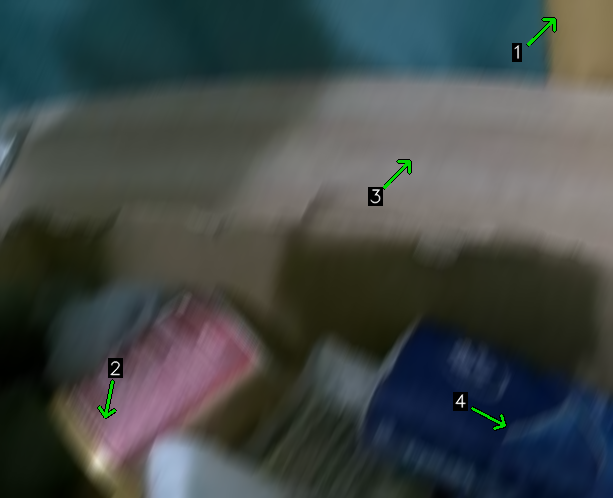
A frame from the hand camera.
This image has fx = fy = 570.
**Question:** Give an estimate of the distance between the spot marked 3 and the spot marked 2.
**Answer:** approximately 0.232m

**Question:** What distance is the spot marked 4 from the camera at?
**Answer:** approximately 0.123m

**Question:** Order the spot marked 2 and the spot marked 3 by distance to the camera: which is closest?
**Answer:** the spot marked 2

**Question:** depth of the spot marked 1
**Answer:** approximately 0.344m

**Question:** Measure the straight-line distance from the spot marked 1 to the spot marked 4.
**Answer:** approximately 0.324m

